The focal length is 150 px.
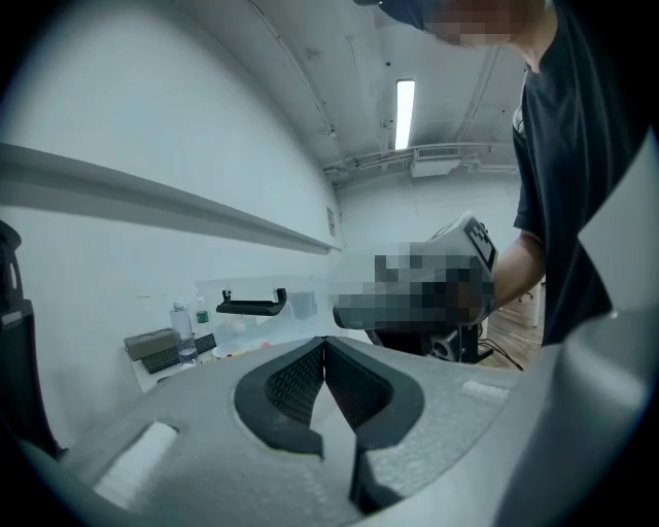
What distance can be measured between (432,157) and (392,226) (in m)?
1.651

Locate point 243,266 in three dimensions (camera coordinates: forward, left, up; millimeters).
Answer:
(1109, 635, -43)

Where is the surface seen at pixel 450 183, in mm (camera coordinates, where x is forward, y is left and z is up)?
(2753, -2798, 1737)

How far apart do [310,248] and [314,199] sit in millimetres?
771

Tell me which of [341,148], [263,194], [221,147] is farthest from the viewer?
[341,148]

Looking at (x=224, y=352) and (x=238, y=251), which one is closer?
(x=224, y=352)

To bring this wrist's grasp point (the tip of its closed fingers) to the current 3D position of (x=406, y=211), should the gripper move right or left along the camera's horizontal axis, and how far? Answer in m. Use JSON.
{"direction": "right", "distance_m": 1.750}

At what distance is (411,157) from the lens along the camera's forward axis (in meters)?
2.647

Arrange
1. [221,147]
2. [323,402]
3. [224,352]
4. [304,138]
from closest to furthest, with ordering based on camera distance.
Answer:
[323,402]
[224,352]
[221,147]
[304,138]

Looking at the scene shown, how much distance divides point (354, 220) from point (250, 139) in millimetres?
2821

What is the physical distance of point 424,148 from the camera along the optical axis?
2.283 m

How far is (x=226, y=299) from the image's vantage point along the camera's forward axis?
1.040 ft

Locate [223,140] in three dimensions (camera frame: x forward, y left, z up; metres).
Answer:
(0.790, 0.702, 0.823)

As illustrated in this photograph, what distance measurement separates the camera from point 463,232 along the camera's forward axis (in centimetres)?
11.9

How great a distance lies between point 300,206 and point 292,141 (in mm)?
969

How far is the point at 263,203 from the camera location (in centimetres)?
117.7

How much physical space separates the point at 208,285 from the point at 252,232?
3.337 feet

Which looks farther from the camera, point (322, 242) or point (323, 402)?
point (322, 242)

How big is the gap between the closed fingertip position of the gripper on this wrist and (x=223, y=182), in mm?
1111

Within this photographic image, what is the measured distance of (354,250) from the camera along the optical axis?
350.3 cm

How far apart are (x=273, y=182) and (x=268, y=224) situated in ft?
1.372

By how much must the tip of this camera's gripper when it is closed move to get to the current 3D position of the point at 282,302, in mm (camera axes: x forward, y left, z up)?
(173, 91, -26)

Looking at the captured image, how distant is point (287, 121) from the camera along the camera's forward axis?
1.666m

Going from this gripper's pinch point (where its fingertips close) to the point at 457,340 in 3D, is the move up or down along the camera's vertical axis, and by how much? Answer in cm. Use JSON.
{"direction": "down", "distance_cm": 2.2}

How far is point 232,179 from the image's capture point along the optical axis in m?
0.881

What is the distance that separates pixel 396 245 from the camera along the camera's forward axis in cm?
313.1

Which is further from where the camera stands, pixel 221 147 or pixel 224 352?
pixel 221 147
